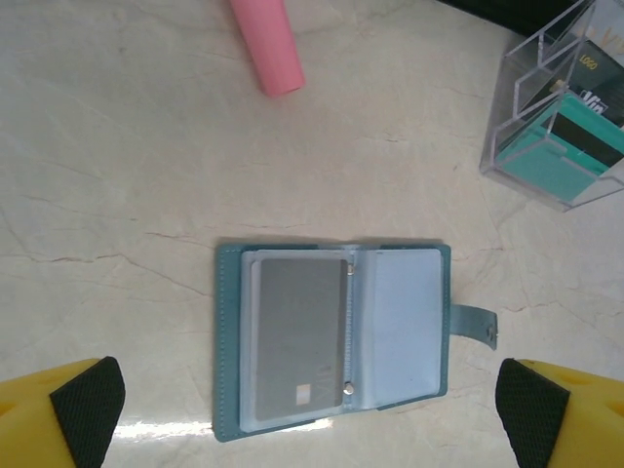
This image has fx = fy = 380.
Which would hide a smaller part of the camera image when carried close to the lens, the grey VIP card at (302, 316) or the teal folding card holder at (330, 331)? The grey VIP card
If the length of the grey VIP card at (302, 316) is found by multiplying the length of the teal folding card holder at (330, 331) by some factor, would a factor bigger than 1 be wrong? Yes
